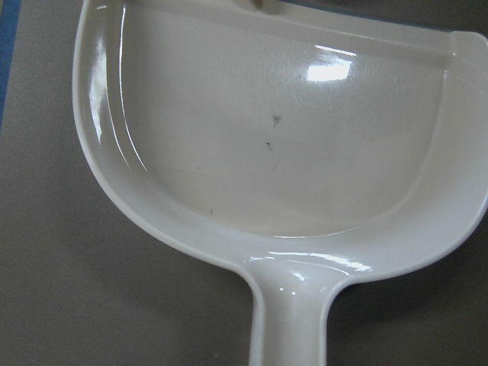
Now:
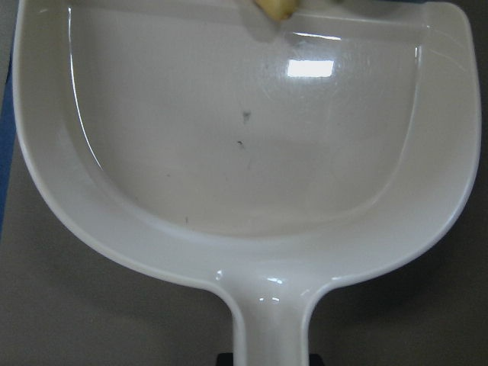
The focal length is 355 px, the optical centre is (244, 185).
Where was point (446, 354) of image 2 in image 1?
[442, 325]
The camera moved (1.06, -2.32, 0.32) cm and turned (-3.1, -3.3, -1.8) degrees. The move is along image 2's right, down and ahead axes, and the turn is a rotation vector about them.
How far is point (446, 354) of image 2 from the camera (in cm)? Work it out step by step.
Match in image 1: (442, 325)
Lens distortion: small
With the camera's turn undone = (442, 325) rotated by (3.1, 3.3, 1.8) degrees = (461, 314)
Shift in y = 314 - 354 = -40 px
Pixels from centre = 314 - 185 = 129 px
Depth = (focal length * move down - pixels from centre * move ahead) / shift = (355 * (-2.32) - 129 * 0.32) / (-40) = (-823.6 - 41.28) / (-40) = -864.88 / (-40) = 21.6 cm
